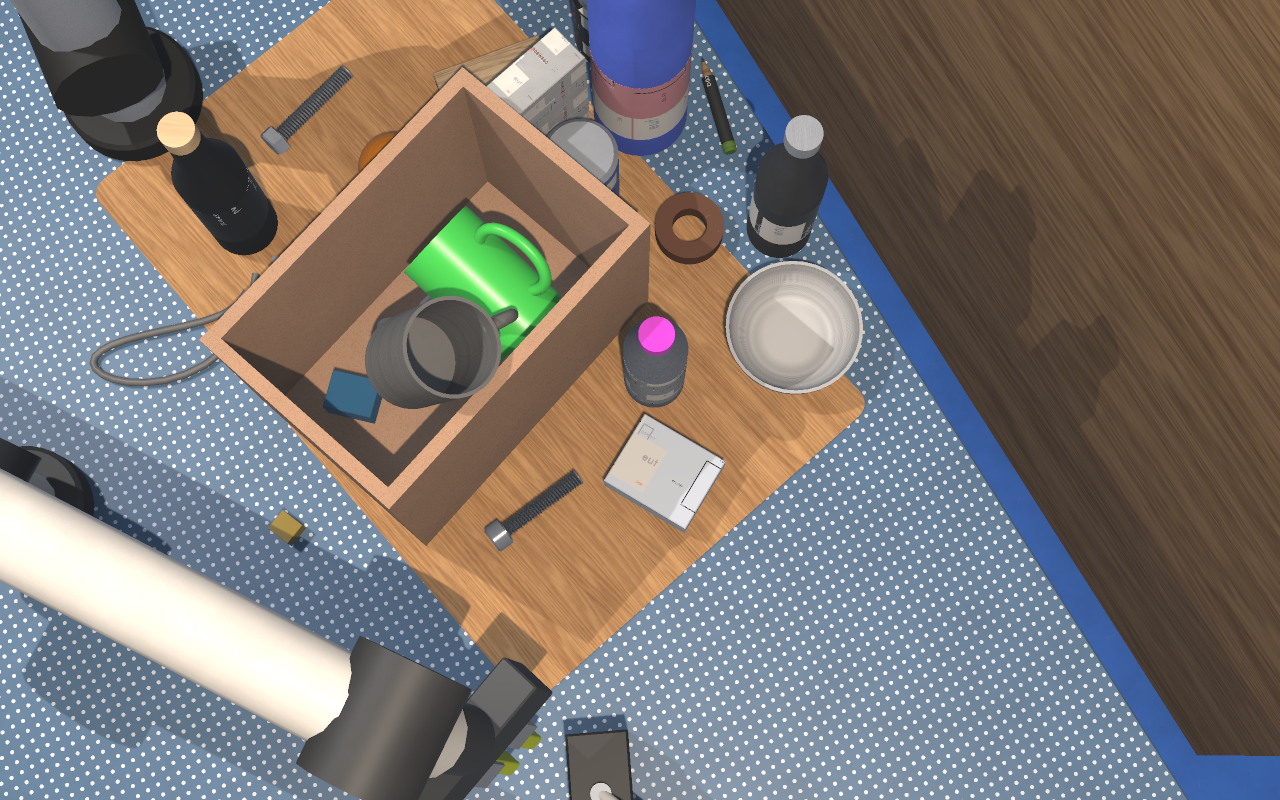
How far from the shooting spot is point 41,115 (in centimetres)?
150.5

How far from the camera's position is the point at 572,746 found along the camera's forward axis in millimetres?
1313

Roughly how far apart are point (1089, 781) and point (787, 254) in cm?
53.5

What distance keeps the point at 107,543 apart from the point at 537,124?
543 millimetres

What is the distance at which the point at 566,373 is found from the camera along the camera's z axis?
1.392m

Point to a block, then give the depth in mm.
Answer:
(352, 397), 1414 mm

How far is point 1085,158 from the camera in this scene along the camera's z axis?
4.794 feet

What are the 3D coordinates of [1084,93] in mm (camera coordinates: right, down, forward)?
(389, -268, 1398)

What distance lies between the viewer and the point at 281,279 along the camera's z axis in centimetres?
124.7

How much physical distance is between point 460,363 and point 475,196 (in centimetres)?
24.8

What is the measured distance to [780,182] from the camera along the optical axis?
1.321 m

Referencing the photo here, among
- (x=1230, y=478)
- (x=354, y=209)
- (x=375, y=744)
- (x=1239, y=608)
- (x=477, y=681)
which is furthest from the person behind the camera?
(x=1239, y=608)

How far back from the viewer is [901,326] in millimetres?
2168

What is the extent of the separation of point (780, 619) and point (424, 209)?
477 mm

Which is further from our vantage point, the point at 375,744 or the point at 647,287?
the point at 647,287

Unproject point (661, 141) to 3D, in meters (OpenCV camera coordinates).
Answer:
(0.020, -0.239, 1.474)

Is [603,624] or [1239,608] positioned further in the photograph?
[1239,608]

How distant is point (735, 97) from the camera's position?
1512 mm
